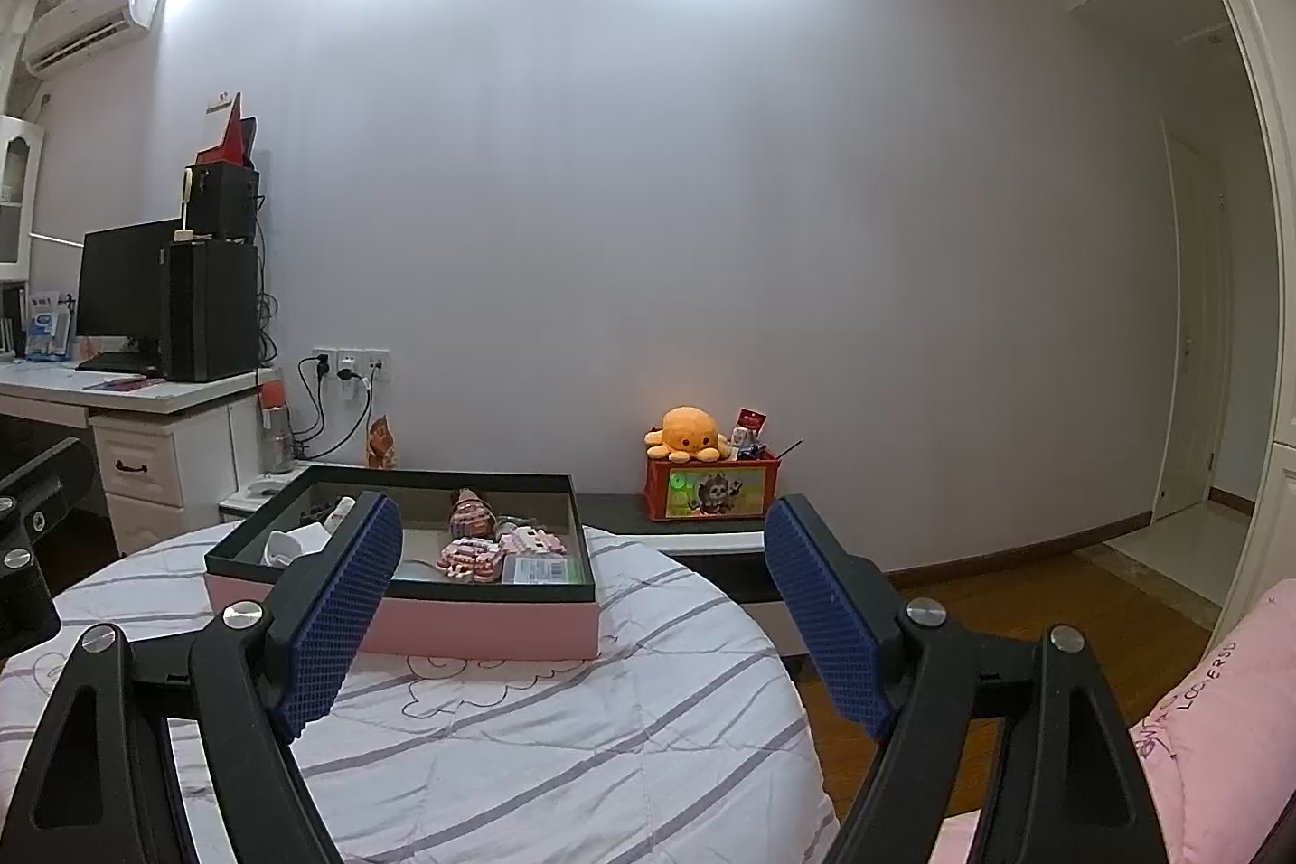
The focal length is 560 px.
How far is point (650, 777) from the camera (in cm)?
21.7
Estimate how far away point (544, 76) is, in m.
1.434
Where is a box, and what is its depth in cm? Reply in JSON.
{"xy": [432, 615], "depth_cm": 31.9}
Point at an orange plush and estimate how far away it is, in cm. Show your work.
Pixel: (688, 432)
Edges: (645, 434), (721, 434)
Apparent size = 721 - 645 = 76 px
Real size ≈ 19.3 cm
Depth = focal length * real size / apparent size = 560 * 19.3 / 76 = 142.2 cm
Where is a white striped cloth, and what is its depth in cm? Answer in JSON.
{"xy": [652, 774], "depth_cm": 21.9}
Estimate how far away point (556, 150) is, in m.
1.455
